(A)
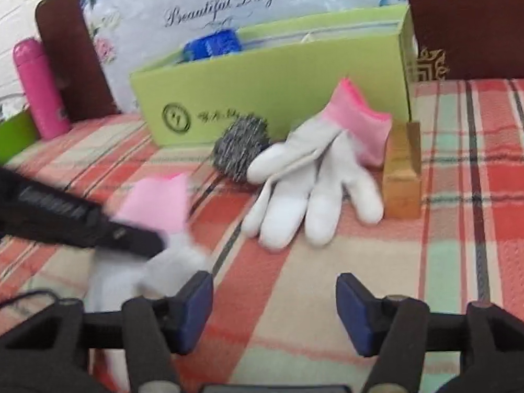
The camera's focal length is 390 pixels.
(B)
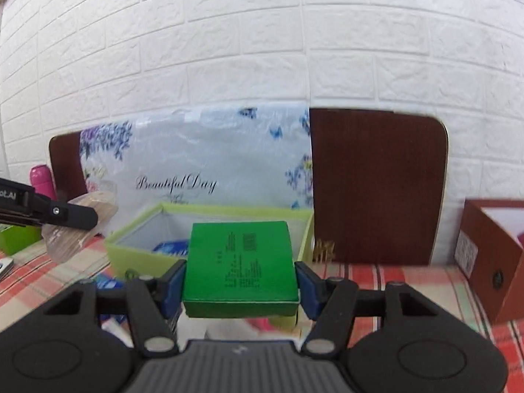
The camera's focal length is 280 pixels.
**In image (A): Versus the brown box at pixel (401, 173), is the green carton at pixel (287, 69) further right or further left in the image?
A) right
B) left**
B

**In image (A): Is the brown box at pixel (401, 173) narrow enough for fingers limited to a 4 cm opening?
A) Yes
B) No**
A

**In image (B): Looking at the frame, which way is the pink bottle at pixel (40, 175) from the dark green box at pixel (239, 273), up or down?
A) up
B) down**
A

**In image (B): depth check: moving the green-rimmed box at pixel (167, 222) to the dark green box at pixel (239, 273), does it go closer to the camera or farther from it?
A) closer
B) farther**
A

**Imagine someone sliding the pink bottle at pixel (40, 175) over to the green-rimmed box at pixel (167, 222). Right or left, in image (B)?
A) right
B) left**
A

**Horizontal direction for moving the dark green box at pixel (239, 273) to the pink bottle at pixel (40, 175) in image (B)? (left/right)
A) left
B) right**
A

